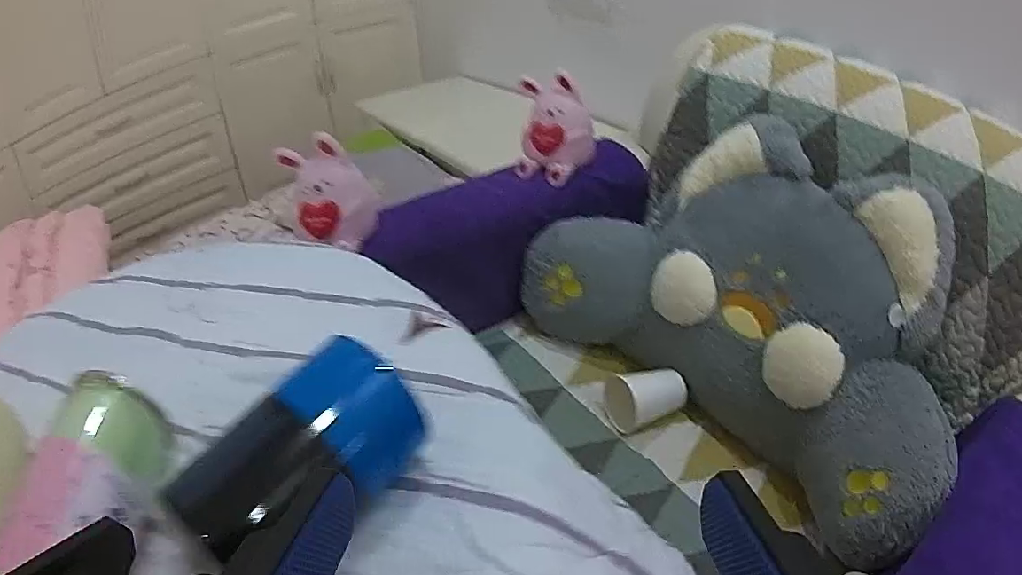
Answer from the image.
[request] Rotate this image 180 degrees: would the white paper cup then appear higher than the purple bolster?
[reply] yes
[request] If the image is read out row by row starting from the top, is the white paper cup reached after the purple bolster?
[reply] yes
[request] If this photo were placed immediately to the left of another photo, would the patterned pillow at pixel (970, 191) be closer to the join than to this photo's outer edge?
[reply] yes
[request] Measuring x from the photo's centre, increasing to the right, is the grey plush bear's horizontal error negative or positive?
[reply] positive
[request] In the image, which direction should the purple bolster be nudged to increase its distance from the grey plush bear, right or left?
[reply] left
